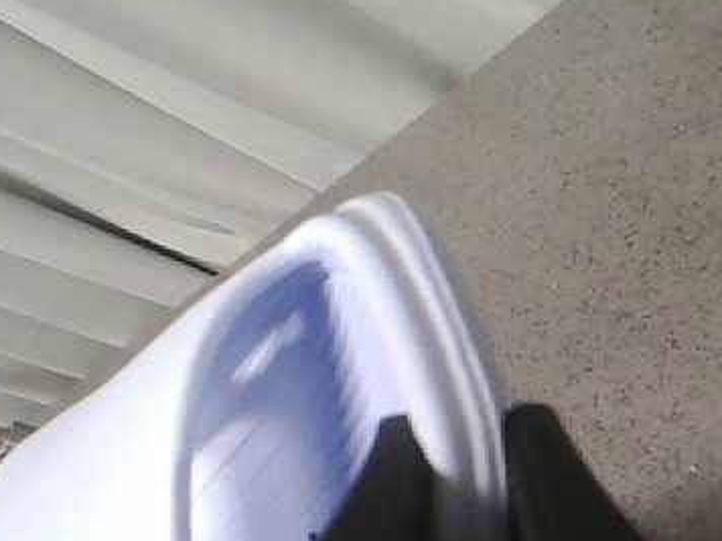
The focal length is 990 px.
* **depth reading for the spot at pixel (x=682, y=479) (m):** 0.404
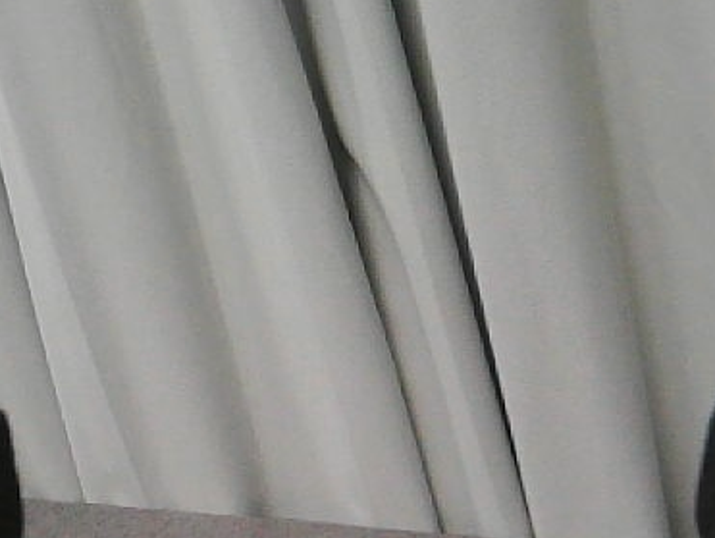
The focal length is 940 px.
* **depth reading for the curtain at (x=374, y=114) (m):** 0.630
